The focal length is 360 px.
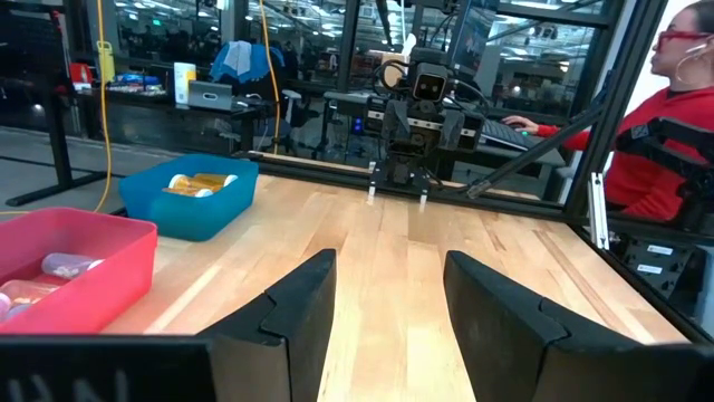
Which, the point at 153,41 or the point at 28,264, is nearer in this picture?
the point at 28,264

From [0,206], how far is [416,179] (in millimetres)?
2569

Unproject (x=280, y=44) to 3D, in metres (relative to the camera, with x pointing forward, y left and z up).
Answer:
(3.048, 0.675, 1.371)

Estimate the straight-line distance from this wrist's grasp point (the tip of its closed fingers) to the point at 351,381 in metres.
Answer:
0.237

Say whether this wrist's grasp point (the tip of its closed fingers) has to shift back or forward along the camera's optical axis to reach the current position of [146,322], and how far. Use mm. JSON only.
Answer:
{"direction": "forward", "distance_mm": 228}

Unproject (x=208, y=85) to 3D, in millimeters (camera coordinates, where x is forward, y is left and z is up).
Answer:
(1871, 792, 628)

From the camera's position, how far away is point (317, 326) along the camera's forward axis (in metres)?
0.078

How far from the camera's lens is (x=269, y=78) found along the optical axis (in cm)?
262.6

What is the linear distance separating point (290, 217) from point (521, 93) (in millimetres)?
2892

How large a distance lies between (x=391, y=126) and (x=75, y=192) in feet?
8.944

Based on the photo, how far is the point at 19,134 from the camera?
333.0 centimetres

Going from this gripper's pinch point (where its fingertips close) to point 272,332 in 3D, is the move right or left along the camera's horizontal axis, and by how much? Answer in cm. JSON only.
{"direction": "left", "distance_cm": 2.5}

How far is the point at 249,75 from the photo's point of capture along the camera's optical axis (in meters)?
2.497

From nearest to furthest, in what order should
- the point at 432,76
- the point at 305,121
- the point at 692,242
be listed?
the point at 432,76 < the point at 692,242 < the point at 305,121

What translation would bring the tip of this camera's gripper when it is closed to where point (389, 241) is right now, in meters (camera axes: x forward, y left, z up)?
(0.464, -0.037, -0.037)

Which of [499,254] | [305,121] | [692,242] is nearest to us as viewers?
[499,254]

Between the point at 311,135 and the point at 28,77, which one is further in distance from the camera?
the point at 311,135

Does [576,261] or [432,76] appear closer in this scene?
[432,76]

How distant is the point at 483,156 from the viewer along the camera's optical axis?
3.852 feet

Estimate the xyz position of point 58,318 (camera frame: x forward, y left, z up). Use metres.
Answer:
(0.262, 0.221, -0.083)

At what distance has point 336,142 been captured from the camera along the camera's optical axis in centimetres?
287.6

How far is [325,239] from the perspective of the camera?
0.552 metres

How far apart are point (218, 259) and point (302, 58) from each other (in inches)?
115.81

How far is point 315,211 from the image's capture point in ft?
2.127

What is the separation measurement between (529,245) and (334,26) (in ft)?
9.419

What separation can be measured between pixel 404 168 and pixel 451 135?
212mm

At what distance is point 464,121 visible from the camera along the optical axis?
22.01 inches
